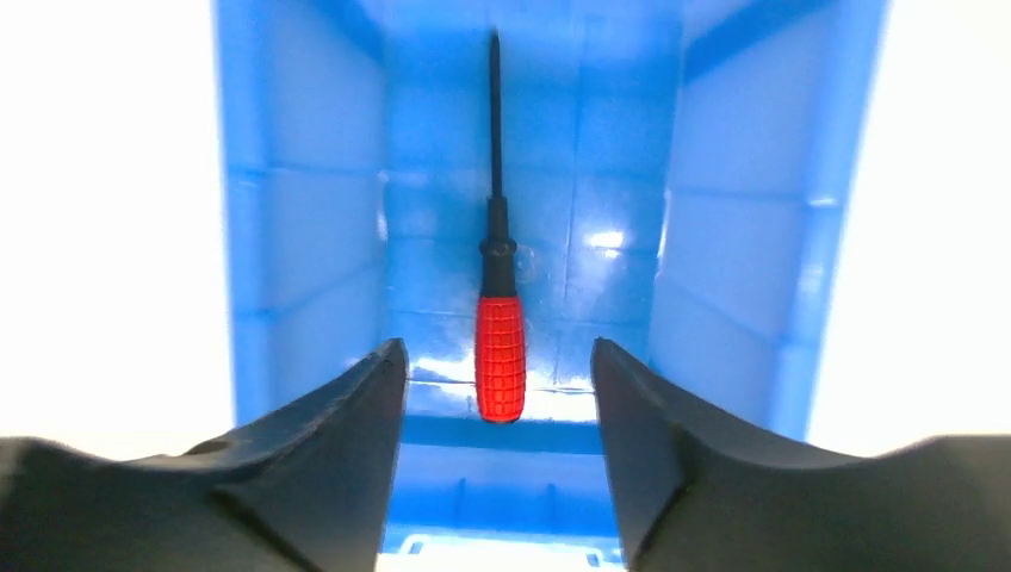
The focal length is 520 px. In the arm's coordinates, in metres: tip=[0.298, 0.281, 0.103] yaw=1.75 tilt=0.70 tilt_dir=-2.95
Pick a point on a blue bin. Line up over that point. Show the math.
Blue bin: at (310, 215)
Going straight down, the gripper lands at: (505, 297)
Offset right in the picture ≈ -0.059 m
Offset up in the picture ≈ 0.039 m
Picture right, in the arm's axes = (cos(yaw), sin(yaw)) = (cos(1.75), sin(1.75)) = (-0.178, 0.984)
Picture up, in the arm's axes = (-sin(yaw), cos(yaw)) = (-0.984, -0.178)
Move = offset right × picture right + offset up × picture up = -0.059 × (-0.178, 0.984) + 0.039 × (-0.984, -0.178) = (-0.028, -0.065) m
New position = tip + move = (0.298, 0.281) + (-0.028, -0.065) = (0.270, 0.216) m
Length of the move = √((-0.028)² + (-0.065)²) = 0.071 m
Lined up before the move (within 0.02 m)? 0.071 ≥ 0.02, so no
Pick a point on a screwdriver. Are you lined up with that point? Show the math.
Screwdriver: at (500, 358)
Going straight down, the gripper lands at: (505, 297)
Offset right in the picture ≈ -0.003 m
Offset up in the picture ≈ -0.026 m
Picture right, in the arm's axes = (cos(yaw), sin(yaw)) = (cos(1.75), sin(1.75)) = (-0.178, 0.984)
Picture up, in the arm's axes = (-sin(yaw), cos(yaw)) = (-0.984, -0.178)
Move = offset right × picture right + offset up × picture up = -0.003 × (-0.178, 0.984) + (-0.026) × (-0.984, -0.178) = (0.026, 0.002) m
New position = tip + move = (0.298, 0.281) + (0.026, 0.002) = (0.324, 0.283) m
Length of the move = √(0.026² + 0.002²) = 0.026 m
Lined up (within 0.02 m)? 0.026 ≥ 0.02, so no
